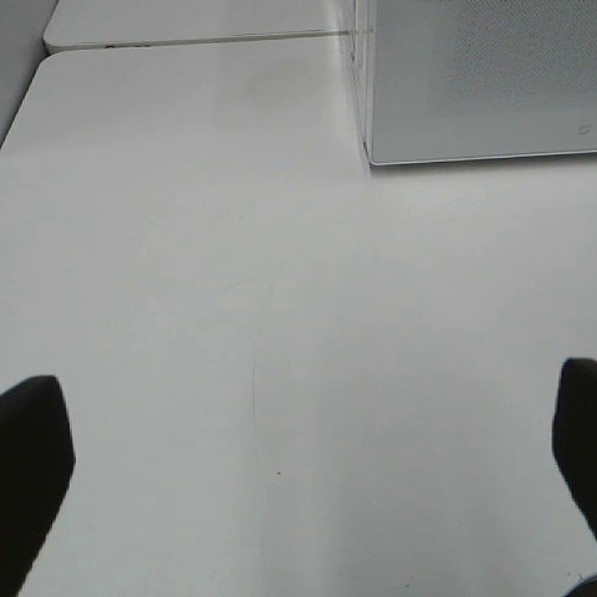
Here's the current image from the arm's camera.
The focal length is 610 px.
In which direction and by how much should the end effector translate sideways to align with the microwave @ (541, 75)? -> 17.7 cm right.
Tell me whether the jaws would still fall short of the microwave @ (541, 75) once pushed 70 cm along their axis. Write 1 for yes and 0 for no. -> 0
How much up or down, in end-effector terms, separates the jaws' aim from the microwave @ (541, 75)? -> 4.5 cm up.
